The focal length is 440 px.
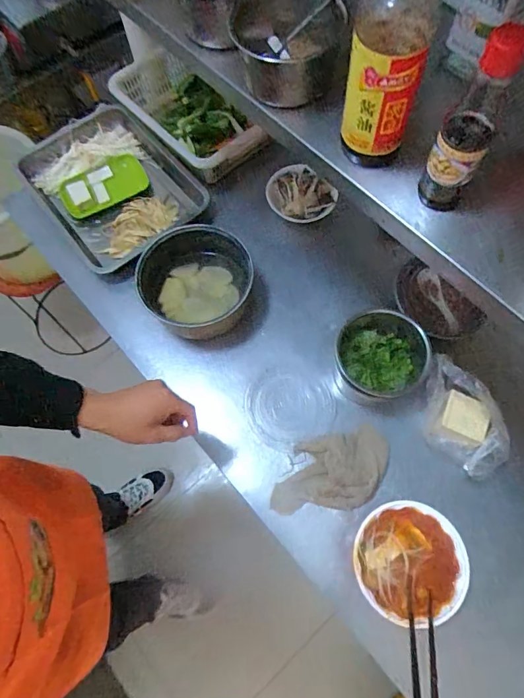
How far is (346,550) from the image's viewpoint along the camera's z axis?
744 millimetres

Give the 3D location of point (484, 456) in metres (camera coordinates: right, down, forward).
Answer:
(0.345, 0.167, 0.677)

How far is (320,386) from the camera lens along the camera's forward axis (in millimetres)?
802

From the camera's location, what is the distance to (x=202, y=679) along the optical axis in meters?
1.296

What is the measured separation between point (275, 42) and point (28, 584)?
73.3cm

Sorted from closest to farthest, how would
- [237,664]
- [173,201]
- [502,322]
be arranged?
[502,322], [173,201], [237,664]

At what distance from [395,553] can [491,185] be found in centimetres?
50.8

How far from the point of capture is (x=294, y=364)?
2.697 feet

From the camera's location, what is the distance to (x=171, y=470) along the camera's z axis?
1472mm

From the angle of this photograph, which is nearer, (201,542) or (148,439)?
(148,439)

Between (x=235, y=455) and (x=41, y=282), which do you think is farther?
(x=41, y=282)

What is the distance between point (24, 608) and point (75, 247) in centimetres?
66.0

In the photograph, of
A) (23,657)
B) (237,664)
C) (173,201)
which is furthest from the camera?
(237,664)

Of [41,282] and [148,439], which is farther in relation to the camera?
[41,282]

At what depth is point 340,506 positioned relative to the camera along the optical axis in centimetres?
73.2

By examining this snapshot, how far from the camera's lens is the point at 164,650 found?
51.26 inches

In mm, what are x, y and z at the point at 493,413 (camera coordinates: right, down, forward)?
(366, 103, 688)

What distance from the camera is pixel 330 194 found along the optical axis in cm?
89.2

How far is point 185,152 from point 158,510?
110.6 centimetres

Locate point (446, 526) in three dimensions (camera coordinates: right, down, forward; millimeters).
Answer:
(274, 264, 646)

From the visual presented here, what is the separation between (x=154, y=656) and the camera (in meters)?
1.293

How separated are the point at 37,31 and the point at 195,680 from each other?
5.938 ft

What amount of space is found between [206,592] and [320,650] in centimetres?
37.4
